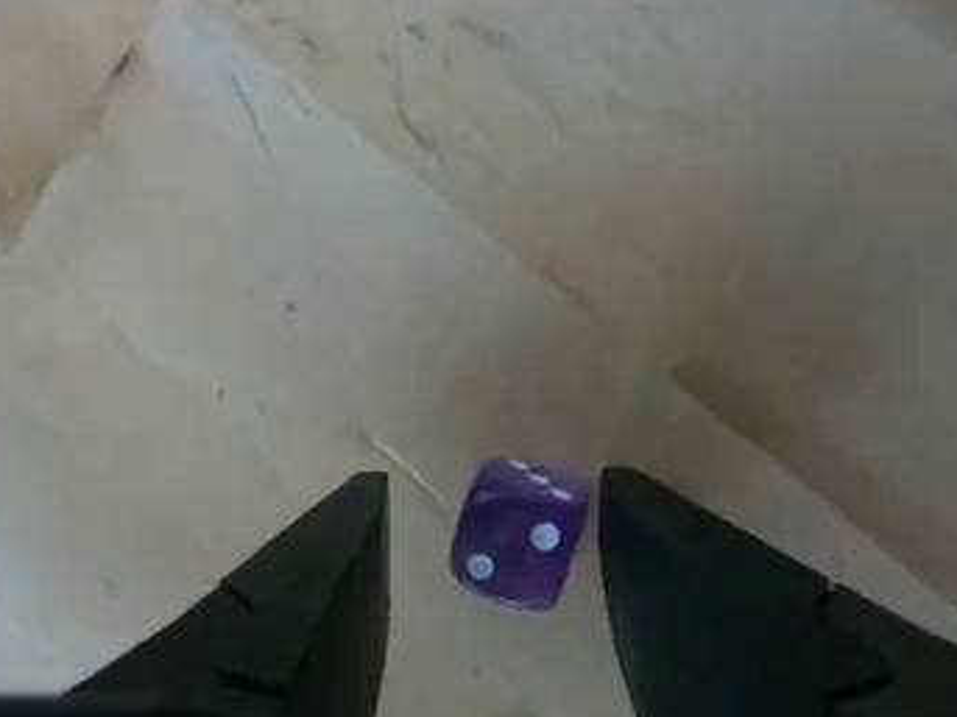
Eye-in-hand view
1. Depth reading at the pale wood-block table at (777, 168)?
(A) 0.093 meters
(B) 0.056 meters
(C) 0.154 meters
A
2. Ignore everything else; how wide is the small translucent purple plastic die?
0.013 meters
